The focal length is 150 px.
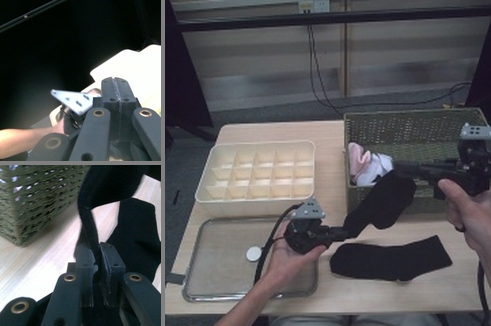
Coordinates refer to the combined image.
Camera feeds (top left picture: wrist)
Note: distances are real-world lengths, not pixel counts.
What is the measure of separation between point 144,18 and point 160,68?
1.181 metres

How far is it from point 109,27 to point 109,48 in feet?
0.710

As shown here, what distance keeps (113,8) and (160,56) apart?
102.1 centimetres

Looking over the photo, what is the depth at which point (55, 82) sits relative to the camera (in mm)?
1475

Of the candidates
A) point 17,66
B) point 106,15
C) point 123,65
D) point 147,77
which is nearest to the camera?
point 147,77

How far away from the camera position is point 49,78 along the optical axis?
4.714 ft

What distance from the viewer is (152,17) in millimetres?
1363

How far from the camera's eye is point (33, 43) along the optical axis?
50.12 inches

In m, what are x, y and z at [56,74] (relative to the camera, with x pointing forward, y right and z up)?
(1.451, -0.223, 0.055)

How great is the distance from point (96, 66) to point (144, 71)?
3.564 ft

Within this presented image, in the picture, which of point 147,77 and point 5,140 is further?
point 147,77

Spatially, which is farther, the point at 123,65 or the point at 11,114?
the point at 11,114

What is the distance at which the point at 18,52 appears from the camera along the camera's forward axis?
4.145 feet

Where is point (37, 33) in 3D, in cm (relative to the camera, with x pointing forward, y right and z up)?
(125.8, -35.1, 38.6)

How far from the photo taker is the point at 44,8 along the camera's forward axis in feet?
3.937

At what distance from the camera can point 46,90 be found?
1.478m

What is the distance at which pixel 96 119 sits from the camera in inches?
2.55
